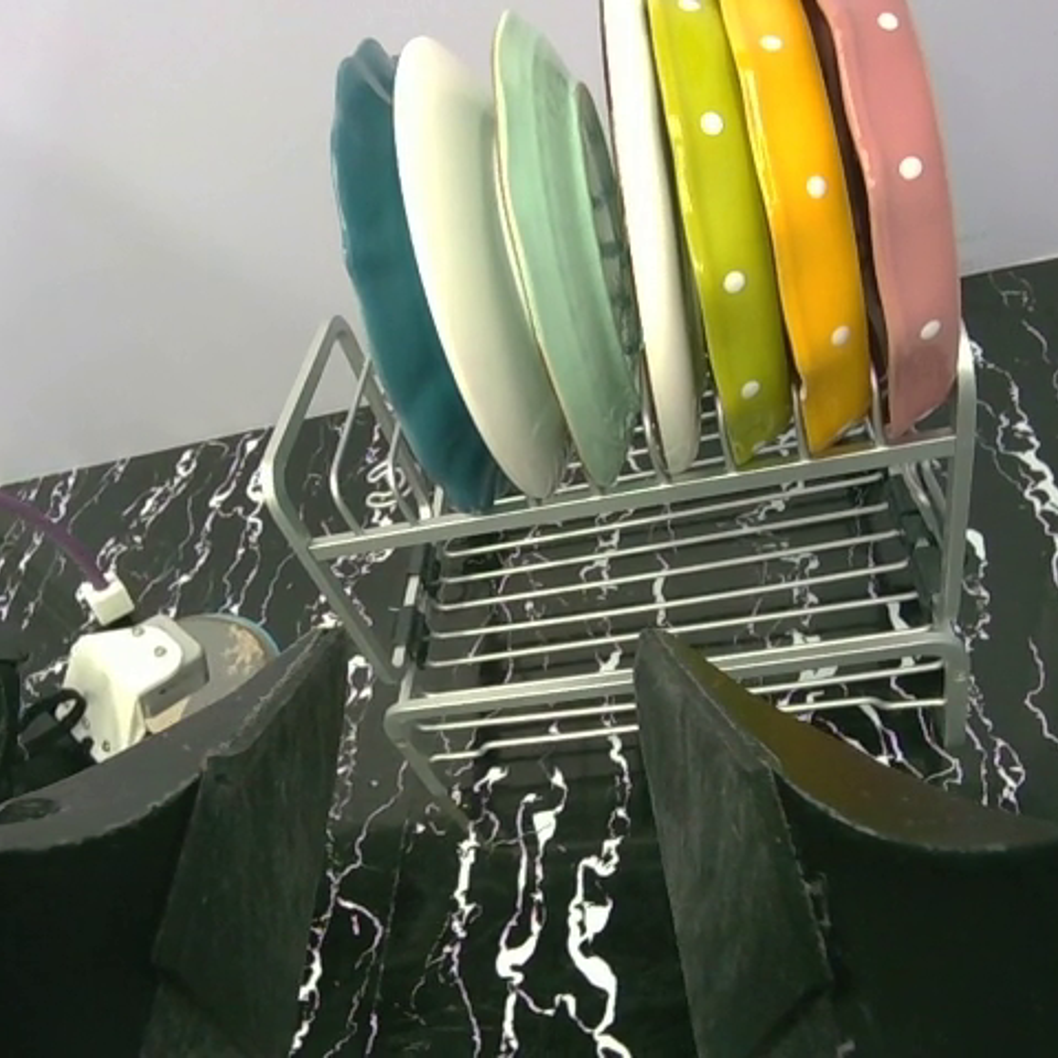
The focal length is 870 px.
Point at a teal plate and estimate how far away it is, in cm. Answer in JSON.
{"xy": [380, 254], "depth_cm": 30.6}
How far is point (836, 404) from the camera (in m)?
0.309
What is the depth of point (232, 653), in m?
0.654
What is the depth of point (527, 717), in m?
0.548
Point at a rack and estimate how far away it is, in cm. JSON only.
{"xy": [805, 567], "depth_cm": 56.3}
